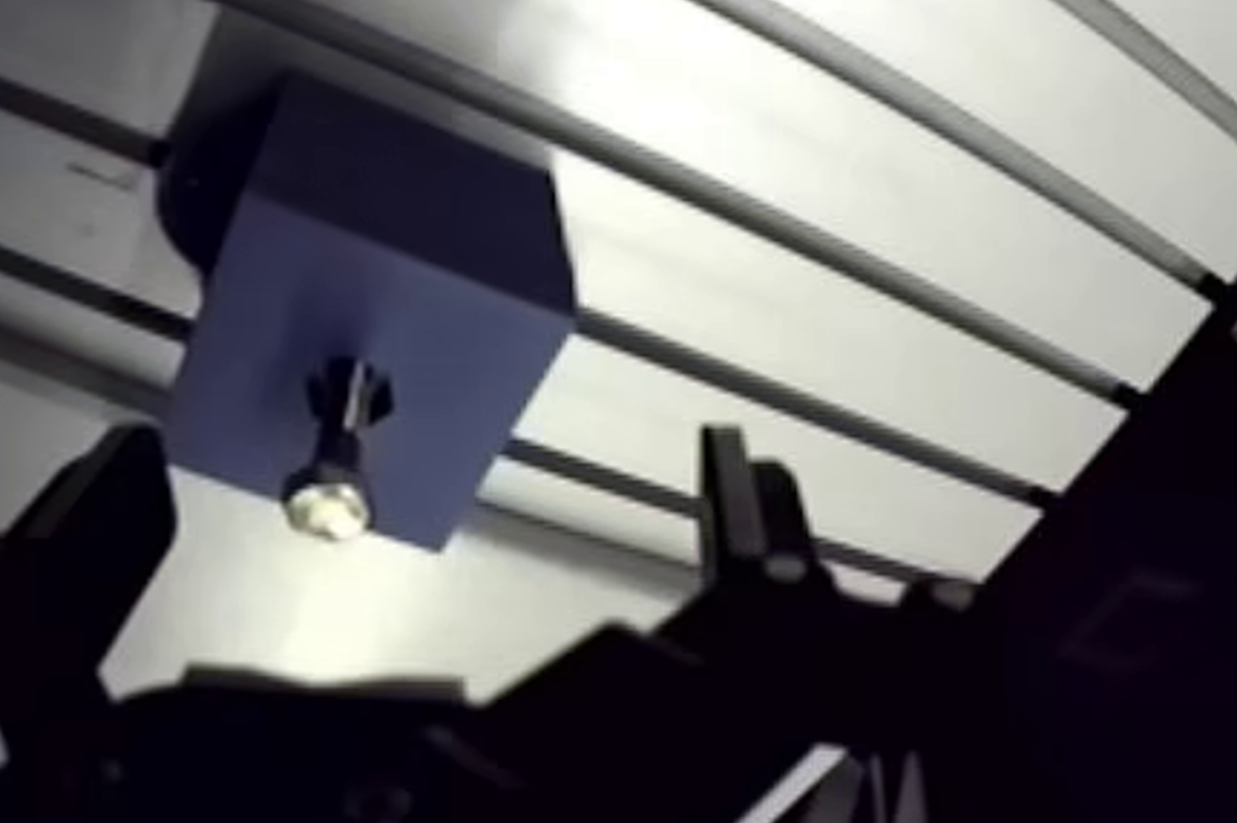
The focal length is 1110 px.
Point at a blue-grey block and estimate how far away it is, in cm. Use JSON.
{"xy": [389, 263], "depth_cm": 21.8}
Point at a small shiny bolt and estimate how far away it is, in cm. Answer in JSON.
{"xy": [329, 516], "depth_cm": 20.7}
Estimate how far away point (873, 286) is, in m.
0.323
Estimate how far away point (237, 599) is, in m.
0.345
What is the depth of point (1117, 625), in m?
2.016
